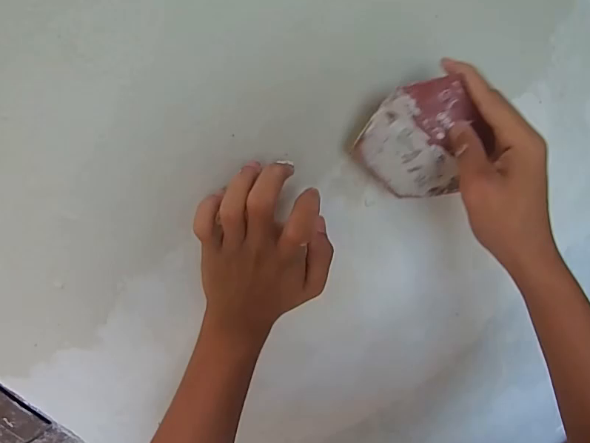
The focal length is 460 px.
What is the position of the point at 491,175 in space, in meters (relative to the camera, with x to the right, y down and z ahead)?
(0.123, -0.030, 0.265)

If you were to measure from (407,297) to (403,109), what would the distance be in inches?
8.31

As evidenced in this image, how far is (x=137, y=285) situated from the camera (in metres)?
0.357

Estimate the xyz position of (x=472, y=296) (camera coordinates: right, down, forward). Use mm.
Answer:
(196, 80, 470)

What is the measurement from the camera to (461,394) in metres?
0.554

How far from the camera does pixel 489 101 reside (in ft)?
0.892

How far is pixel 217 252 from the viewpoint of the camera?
332 millimetres

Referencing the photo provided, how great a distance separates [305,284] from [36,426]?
0.379m

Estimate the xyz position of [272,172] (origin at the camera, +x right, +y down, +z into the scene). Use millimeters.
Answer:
(-15, -33, 303)

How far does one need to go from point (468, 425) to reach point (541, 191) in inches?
18.78

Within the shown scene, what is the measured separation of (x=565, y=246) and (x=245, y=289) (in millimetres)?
393

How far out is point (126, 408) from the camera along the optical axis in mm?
418

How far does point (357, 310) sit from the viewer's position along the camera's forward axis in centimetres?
43.1

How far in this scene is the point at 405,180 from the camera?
34.4 cm

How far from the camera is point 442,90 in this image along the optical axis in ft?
0.948

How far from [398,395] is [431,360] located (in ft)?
0.201

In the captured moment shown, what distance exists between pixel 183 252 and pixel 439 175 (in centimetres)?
20.8

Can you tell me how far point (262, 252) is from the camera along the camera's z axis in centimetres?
32.3
